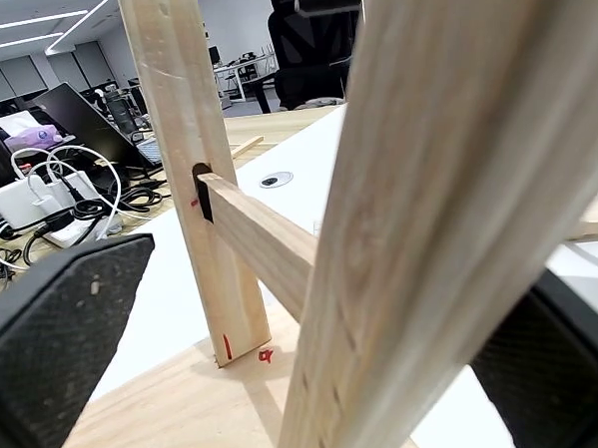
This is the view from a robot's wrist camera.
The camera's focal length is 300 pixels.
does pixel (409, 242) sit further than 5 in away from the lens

No

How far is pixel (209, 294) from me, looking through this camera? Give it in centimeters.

About 16.6 cm

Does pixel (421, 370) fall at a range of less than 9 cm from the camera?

Yes

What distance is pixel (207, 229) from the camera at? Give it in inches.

About 6.0 in

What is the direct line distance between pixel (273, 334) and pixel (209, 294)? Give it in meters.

About 0.067 m

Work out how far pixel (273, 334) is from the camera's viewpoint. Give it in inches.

About 8.3 in

